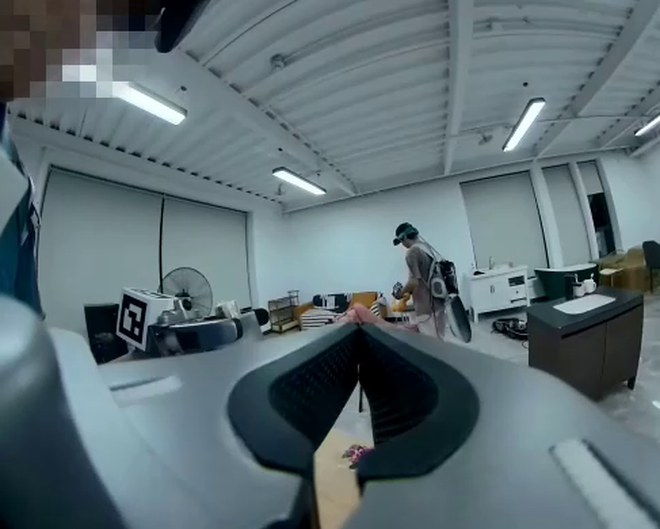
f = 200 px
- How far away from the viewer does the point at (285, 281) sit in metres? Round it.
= 5.1
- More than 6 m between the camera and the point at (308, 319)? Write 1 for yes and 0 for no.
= 0
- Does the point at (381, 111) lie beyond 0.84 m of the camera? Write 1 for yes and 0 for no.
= 1
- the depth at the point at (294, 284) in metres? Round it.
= 5.1
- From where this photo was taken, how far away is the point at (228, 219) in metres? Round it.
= 4.0
